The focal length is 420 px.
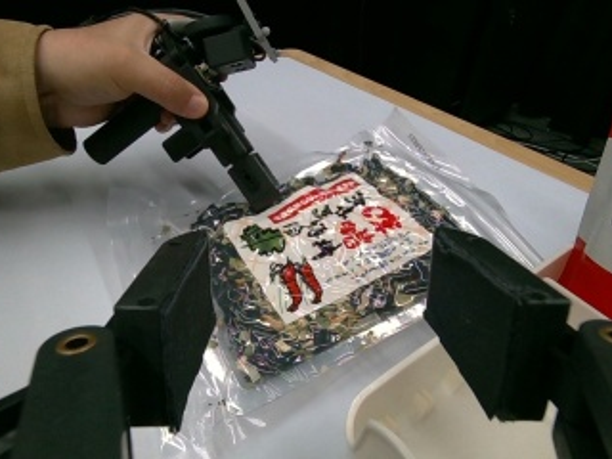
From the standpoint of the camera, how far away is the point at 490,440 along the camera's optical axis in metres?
0.210

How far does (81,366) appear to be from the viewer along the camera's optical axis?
0.059m

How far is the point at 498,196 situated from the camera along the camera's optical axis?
381mm

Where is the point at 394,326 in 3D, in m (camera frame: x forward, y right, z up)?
(0.257, 0.054, -0.059)

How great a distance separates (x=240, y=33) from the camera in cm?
28.0

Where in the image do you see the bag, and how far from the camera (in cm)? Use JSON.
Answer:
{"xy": [322, 249], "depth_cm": 29.2}

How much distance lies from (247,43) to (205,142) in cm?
7.5

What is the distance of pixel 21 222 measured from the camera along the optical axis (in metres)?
0.321

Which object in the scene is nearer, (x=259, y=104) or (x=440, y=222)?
(x=440, y=222)

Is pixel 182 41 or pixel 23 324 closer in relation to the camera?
pixel 23 324

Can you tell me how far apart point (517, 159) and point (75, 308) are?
44.2cm

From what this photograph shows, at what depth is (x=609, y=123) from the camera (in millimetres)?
1855

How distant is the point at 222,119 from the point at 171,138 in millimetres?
47

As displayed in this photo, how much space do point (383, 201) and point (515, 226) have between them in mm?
114

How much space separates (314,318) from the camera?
0.819ft

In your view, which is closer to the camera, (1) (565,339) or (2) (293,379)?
(1) (565,339)

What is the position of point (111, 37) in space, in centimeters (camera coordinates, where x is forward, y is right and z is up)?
(26.5, -12.7, 12.6)

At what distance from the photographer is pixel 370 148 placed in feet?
1.301
